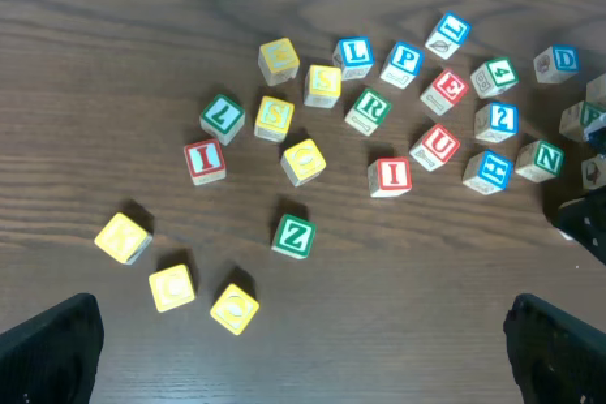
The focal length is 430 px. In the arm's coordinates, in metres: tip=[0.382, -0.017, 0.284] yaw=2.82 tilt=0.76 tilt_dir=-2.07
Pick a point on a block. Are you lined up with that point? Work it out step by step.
Block: at (235, 308)
Going straight down, the gripper lands at: (241, 301)
Gap right in the image ≈ -0.005 m
Gap up in the image ≈ -0.005 m
Image right, in the arm's axes = (cos(yaw), sin(yaw)) = (cos(2.82), sin(2.82)) = (-0.949, 0.316)
Image up, in the arm's axes = (-sin(yaw), cos(yaw)) = (-0.316, -0.949)
Move = gap right × image right + gap up × image up = -0.005 × (-0.949, 0.316) + (-0.005) × (-0.316, -0.949) = (0.006, 0.003) m
Target = tip + move = (0.382, -0.017) + (0.006, 0.003) = (0.388, -0.014) m
Distance to move = √(0.006² + 0.003²) = 0.007 m
Lined up (within 0.02 m)? 0.007 < 0.02, so yes
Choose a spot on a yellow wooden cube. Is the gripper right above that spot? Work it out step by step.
Yellow wooden cube: at (171, 284)
Going straight down, the gripper lands at: (241, 301)
Gap right in the image ≈ -0.057 m
Gap up in the image ≈ 0.012 m
Image right, in the arm's axes = (cos(yaw), sin(yaw)) = (cos(2.82), sin(2.82)) = (-0.949, 0.316)
Image up, in the arm's axes = (-sin(yaw), cos(yaw)) = (-0.316, -0.949)
Move = gap right × image right + gap up × image up = -0.057 × (-0.949, 0.316) + 0.012 × (-0.316, -0.949) = (0.050, -0.029) m
Target = tip + move = (0.382, -0.017) + (0.050, -0.029) = (0.432, -0.046) m
Distance to move = √(0.050² + (-0.029)²) = 0.058 m
Lined up (within 0.02 m)? 0.058 ≥ 0.02, so no
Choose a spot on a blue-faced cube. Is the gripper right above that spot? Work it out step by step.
Blue-faced cube: at (353, 59)
Going straight down, the gripper lands at: (241, 301)
Gap right in the image ≈ 0.096 m
Gap up in the image ≈ 0.227 m
Image right, in the arm's axes = (cos(yaw), sin(yaw)) = (cos(2.82), sin(2.82)) = (-0.949, 0.316)
Image up, in the arm's axes = (-sin(yaw), cos(yaw)) = (-0.316, -0.949)
Move = gap right × image right + gap up × image up = 0.096 × (-0.949, 0.316) + 0.227 × (-0.316, -0.949) = (-0.163, -0.185) m
Target = tip + move = (0.382, -0.017) + (-0.163, -0.185) = (0.219, -0.202) m
Distance to move = √((-0.163)² + (-0.185)²) = 0.247 m
Lined up (within 0.02 m)? 0.247 ≥ 0.02, so no
